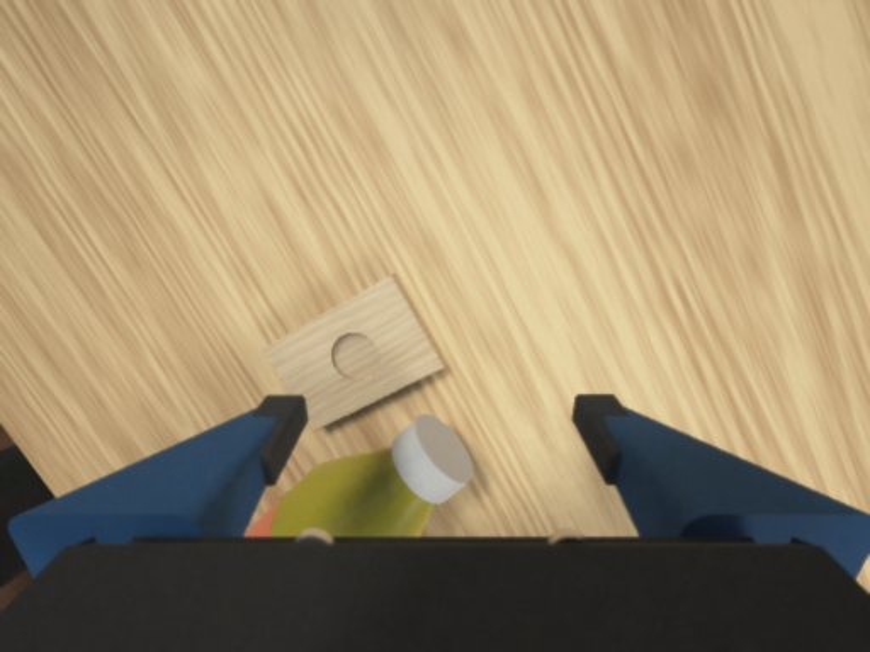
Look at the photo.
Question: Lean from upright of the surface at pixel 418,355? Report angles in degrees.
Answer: 90

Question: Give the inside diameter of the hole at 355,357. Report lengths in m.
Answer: 0.022

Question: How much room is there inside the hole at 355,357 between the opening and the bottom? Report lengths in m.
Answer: 0.003

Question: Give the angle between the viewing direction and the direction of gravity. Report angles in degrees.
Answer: 16

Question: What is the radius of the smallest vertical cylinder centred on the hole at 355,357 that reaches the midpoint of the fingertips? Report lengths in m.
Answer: 0.045

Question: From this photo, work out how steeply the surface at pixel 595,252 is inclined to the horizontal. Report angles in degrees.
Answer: 0

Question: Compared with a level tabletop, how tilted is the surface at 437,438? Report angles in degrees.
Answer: 90

